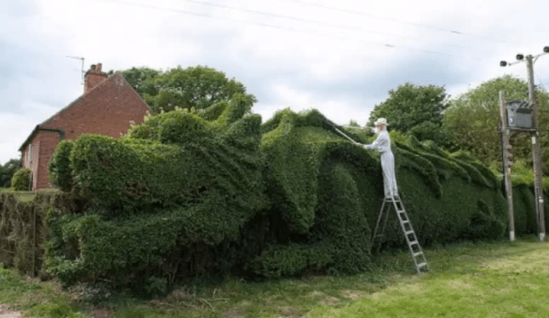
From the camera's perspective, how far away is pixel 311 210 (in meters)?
7.41

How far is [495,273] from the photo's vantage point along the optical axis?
8.09 meters

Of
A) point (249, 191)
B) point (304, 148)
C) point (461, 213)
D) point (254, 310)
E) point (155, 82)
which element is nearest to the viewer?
point (254, 310)

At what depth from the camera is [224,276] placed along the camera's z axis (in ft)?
23.0

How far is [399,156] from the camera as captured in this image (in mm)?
10156

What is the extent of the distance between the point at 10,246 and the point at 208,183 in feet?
16.1

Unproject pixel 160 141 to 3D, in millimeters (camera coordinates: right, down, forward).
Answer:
(-1690, -258, 6438)

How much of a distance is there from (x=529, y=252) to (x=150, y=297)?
10013 mm

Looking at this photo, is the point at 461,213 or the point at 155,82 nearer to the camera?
the point at 461,213

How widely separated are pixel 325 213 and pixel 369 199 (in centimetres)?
170

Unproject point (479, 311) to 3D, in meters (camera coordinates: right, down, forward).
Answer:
(2.64, 1.95, 5.57)

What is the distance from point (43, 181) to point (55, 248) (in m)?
18.6

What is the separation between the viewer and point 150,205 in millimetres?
5879

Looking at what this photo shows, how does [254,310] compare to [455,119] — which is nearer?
[254,310]

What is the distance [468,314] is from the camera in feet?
17.9

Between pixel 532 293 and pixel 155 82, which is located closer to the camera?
pixel 532 293

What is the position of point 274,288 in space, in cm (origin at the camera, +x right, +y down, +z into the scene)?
(-1, 198, 668)

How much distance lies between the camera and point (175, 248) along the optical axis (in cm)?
602

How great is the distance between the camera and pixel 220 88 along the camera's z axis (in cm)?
3228

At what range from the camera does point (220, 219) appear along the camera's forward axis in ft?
20.4

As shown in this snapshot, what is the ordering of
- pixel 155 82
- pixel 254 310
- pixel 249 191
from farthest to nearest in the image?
1. pixel 155 82
2. pixel 249 191
3. pixel 254 310

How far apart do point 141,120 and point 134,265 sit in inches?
817

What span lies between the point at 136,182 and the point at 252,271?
2.58m
